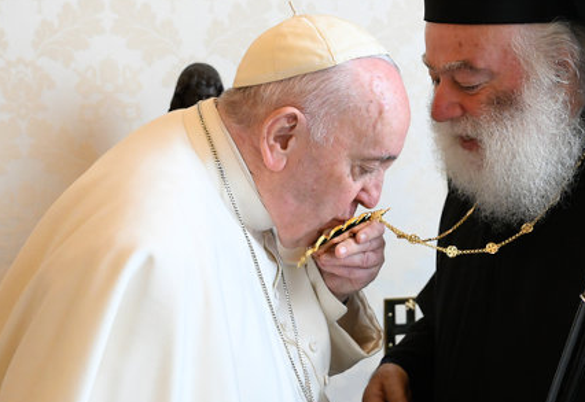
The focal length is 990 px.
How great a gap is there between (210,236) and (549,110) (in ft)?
2.28

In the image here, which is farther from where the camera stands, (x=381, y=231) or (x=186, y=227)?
(x=381, y=231)

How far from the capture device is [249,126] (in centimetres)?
182

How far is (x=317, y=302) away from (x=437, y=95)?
1.64 feet

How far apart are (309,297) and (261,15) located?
1270 millimetres

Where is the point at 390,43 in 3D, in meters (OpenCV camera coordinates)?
(0.31, -0.50, 3.14)

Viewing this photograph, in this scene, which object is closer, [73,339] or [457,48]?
[73,339]

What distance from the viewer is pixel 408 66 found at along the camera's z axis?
3170mm

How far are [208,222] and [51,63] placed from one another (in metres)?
1.46

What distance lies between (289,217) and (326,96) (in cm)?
24

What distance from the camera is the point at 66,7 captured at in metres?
2.95

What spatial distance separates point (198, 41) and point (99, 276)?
1.62 m

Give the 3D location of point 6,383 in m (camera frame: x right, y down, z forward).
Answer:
(-0.44, 0.28, 1.56)

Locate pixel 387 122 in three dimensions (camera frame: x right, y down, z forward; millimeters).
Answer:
(171, -140, 1762)

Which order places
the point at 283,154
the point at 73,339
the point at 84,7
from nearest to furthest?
1. the point at 73,339
2. the point at 283,154
3. the point at 84,7

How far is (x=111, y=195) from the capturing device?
5.47 ft

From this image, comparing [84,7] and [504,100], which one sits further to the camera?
[84,7]

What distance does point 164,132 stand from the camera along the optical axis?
1.86 meters

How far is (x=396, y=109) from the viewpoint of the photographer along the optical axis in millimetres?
1783

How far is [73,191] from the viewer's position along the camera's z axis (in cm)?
179

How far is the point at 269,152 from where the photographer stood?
177 cm

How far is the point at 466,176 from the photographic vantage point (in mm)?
1949

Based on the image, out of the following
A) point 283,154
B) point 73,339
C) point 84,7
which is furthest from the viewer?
point 84,7
